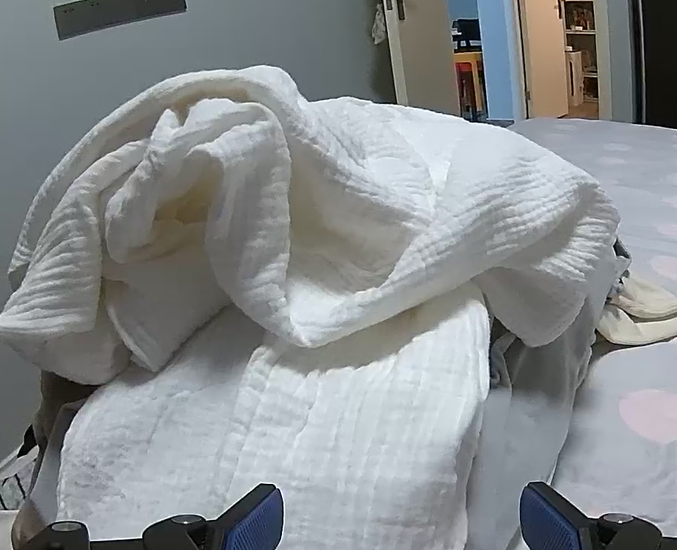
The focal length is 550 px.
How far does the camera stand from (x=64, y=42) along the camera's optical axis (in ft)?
3.802

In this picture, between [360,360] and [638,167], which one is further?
[638,167]

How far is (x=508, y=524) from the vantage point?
0.291 m

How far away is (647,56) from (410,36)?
1.046 m

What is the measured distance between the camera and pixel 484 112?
370.5 cm

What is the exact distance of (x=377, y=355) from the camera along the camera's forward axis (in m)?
0.287

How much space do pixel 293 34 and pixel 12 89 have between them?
3.121 ft

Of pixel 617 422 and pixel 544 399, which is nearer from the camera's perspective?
pixel 544 399

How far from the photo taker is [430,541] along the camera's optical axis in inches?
8.74

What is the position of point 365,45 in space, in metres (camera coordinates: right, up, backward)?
(0.082, 0.897, -2.001)

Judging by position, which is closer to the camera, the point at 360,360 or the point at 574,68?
the point at 360,360

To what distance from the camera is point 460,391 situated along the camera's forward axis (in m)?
0.273

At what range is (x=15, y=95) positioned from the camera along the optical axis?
109.0 centimetres

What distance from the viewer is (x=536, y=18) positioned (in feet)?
11.059

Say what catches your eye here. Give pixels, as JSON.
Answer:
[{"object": "crinkly white cloth", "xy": [329, 219]}]

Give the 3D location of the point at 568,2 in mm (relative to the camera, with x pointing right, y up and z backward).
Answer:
(1697, 2223, -3670)

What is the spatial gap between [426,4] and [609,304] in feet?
6.498
